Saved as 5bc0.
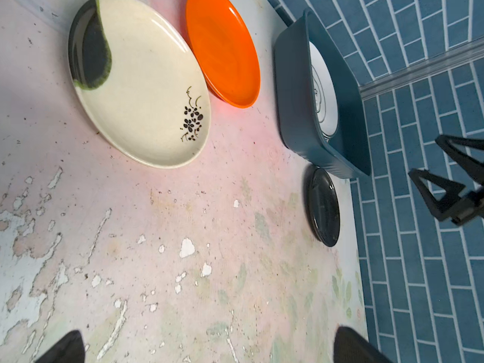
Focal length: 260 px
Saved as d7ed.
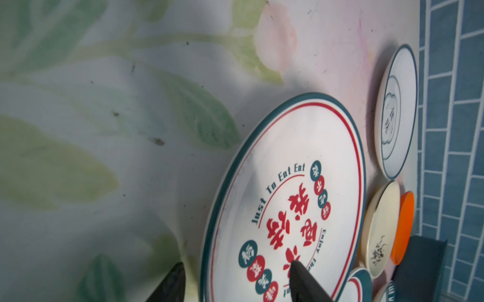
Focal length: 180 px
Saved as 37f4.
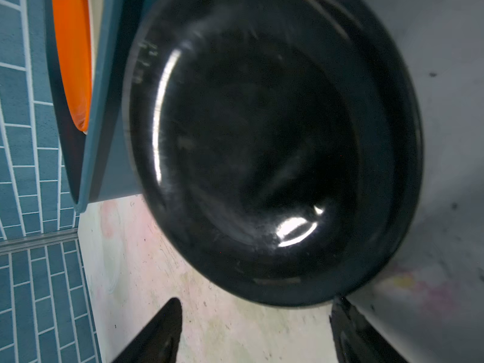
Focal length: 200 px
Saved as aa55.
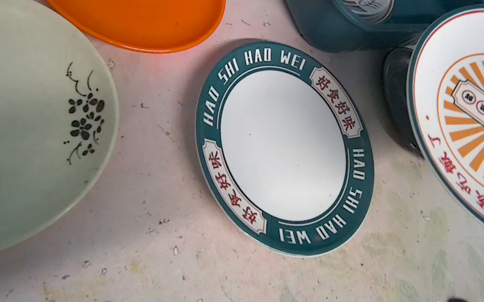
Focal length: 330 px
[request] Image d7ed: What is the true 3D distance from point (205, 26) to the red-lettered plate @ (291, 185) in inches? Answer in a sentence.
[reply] It comes to 4.7 inches.
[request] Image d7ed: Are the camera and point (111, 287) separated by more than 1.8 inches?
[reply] Yep.
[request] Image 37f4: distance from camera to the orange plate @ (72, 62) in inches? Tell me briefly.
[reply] Depth: 9.4 inches.
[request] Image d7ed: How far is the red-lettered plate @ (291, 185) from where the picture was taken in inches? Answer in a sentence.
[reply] Its depth is about 5.8 inches.
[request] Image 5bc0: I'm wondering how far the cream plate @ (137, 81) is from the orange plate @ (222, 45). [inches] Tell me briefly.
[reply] Approximately 6.6 inches.
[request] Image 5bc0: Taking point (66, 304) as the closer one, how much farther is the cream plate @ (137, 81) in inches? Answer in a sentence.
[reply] It's 3.2 inches farther away.
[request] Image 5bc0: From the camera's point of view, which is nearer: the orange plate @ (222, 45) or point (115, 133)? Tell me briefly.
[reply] Closer: point (115, 133)
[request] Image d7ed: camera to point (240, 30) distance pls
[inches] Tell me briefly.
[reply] Somewhere near 4.5 inches.
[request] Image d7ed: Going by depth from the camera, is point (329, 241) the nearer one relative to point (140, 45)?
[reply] Nope.
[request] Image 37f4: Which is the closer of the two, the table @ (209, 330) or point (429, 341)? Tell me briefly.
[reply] Point (429, 341), it seems.
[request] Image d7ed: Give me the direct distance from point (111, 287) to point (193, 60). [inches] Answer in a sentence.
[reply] The distance is about 4.4 inches.
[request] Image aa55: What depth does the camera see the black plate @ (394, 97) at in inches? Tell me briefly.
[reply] Roughly 14.9 inches from the viewpoint.
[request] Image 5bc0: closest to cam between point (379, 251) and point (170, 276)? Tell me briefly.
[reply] point (170, 276)
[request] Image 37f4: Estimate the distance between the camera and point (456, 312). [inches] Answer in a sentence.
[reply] It's about 2.6 inches away.
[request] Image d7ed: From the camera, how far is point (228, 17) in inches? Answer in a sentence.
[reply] The camera is 4.3 inches from point (228, 17).
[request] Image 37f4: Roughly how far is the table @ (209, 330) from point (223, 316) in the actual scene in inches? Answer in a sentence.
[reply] My estimate is 1.2 inches.
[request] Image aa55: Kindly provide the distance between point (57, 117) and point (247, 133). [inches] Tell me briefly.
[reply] 5.3 inches
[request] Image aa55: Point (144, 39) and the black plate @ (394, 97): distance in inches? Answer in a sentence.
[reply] It's about 11.2 inches.
